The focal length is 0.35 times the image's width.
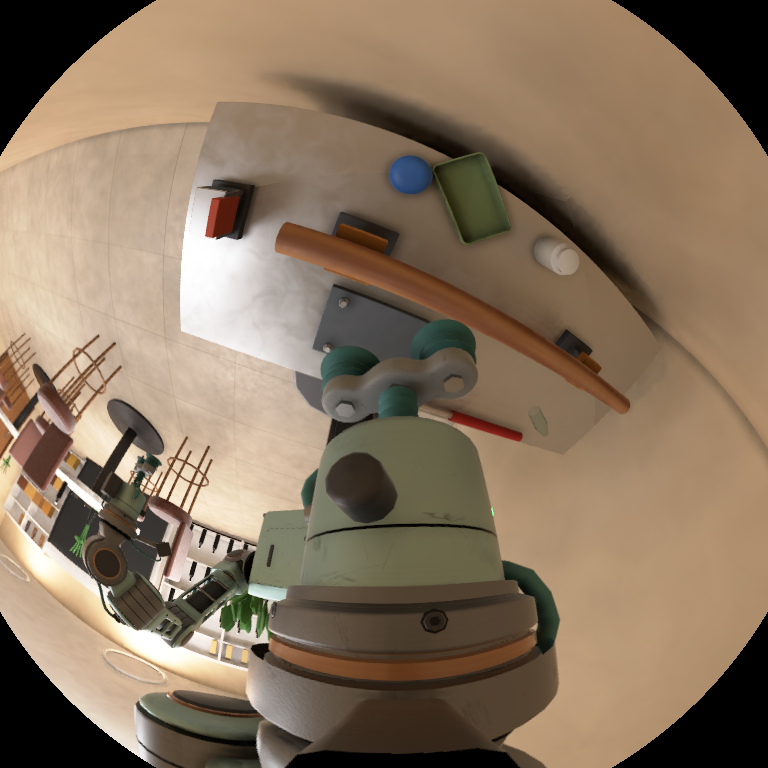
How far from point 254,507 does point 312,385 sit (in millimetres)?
2688

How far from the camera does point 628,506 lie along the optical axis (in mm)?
552

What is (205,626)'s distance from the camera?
2.621 m

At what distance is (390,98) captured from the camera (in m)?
0.272

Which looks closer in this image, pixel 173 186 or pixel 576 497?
pixel 576 497

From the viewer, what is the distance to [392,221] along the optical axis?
37.6 cm

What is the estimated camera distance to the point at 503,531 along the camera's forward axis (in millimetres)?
1058

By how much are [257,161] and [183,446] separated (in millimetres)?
2888

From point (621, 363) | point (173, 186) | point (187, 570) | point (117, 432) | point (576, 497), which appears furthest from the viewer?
point (187, 570)

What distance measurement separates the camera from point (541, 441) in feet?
2.370

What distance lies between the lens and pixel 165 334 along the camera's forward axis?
1.401m

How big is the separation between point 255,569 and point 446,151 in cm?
120.4

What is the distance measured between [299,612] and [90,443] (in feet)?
19.291

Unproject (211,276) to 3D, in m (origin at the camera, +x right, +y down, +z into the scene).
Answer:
(-0.338, -0.211, 0.424)

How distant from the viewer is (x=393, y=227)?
383 mm

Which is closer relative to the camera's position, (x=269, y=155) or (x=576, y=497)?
(x=269, y=155)

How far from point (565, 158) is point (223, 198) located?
1.576 feet

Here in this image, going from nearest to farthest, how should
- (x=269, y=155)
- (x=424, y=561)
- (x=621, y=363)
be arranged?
(x=424, y=561), (x=269, y=155), (x=621, y=363)

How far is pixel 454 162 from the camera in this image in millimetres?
304

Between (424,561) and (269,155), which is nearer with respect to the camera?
(424,561)

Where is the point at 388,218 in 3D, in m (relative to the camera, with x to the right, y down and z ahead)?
(0.007, -0.264, 0.373)

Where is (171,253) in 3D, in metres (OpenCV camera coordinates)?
(-1.210, -0.743, 1.067)

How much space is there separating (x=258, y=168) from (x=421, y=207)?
0.917ft
